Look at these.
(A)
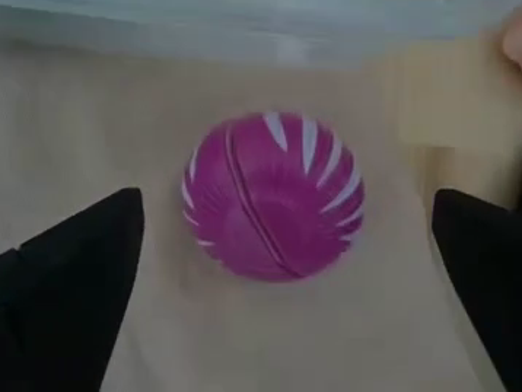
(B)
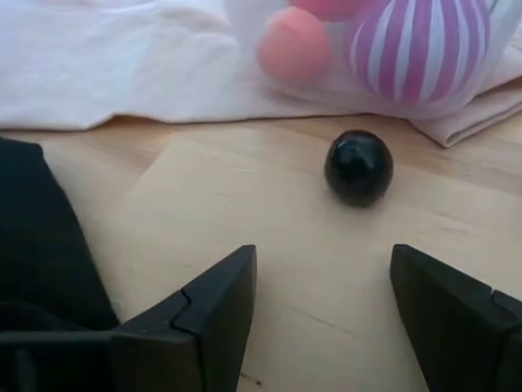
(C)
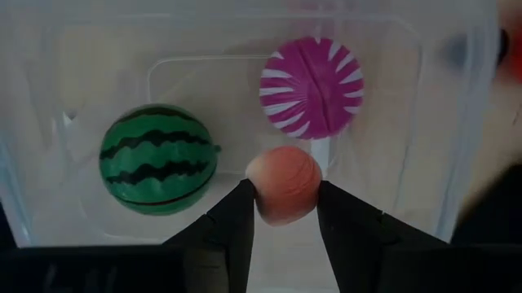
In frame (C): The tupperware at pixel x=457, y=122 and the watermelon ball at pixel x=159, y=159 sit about 18 cm from each other.
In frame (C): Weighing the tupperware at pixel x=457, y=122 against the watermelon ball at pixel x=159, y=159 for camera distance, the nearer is the watermelon ball.
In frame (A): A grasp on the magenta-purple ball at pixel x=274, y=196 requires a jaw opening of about 5 cm.
